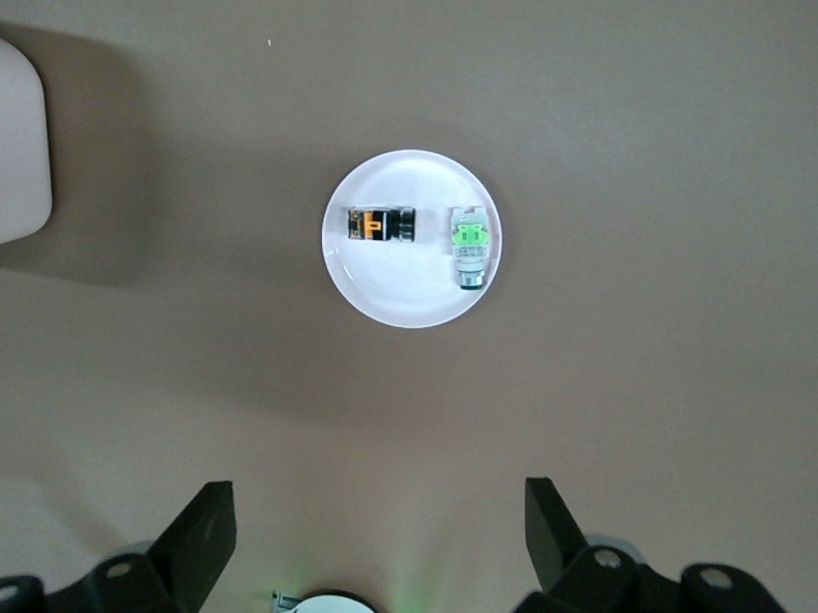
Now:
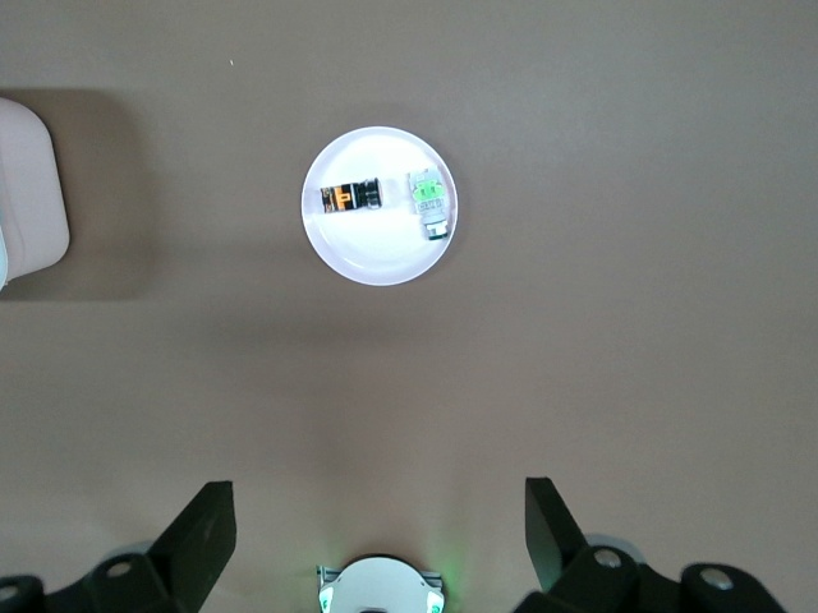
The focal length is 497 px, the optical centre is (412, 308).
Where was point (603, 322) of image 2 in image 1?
[631, 407]
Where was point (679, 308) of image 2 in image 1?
[716, 407]
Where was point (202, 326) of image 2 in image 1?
[190, 330]
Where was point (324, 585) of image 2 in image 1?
[278, 611]
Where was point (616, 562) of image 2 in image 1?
on the gripper
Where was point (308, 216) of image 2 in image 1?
[329, 235]
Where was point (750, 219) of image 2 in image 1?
out of view
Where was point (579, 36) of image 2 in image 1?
[681, 90]
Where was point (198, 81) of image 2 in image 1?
[227, 56]
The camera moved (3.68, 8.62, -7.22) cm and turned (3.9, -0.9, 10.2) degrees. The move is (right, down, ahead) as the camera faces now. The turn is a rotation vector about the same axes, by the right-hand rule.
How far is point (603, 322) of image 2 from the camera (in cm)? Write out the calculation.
Same point in image 1: (631, 407)
Lens distortion: small
Without the rotation = (631, 407) rotated by (-3.9, 0.9, -10.2) degrees = (661, 401)
Disparity in y = 401 - 322 = 79 px
Pixels from centre = 401 - 308 = 93 px
Depth = (focal length * move down - pixels from centre * move ahead) / disparity = (497 * 8.62 - 93 * (-7.22)) / 79 = (4284.14 - (-671.46)) / 79 = 4955.6 / 79 = 62.7 cm
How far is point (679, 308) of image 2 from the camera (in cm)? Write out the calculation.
Same point in image 1: (716, 407)
Lens distortion: small
Without the rotation = (716, 407) rotated by (-3.9, 0.9, -10.2) degrees = (747, 386)
Disparity in y = 386 - 308 = 78 px
Pixels from centre = 386 - 308 = 78 px
Depth = (focal length * move down - pixels from centre * move ahead) / disparity = (497 * 8.62 - 78 * (-7.22)) / 78 = (4284.14 - (-563.16)) / 78 = 4847.3 / 78 = 62.1 cm
